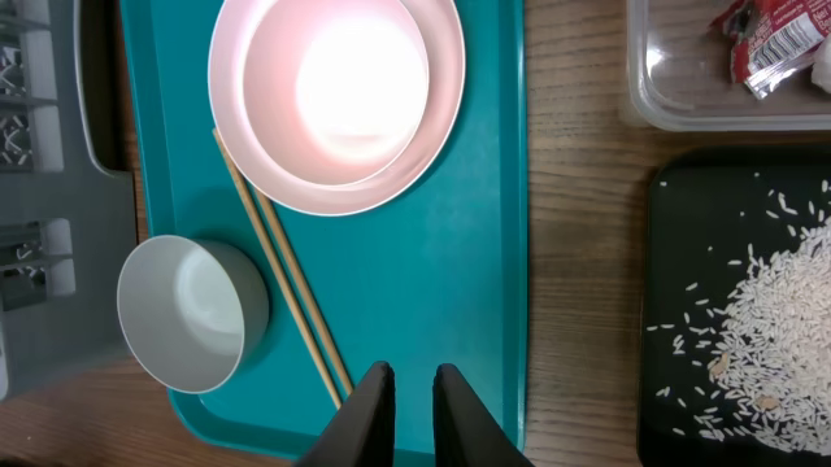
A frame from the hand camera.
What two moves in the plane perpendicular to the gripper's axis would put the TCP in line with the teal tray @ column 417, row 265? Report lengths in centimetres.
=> You'd move 0.3 cm right and 7.5 cm down.
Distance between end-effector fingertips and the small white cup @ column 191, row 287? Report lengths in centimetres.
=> Close to 32.4 cm.
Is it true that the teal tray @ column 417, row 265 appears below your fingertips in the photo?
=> No.
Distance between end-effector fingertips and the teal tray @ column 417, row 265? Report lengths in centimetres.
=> Close to 20.6 cm.
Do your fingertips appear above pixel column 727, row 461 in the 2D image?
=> Yes.
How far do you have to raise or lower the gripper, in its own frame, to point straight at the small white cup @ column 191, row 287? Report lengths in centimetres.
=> You'd move 12.1 cm down.
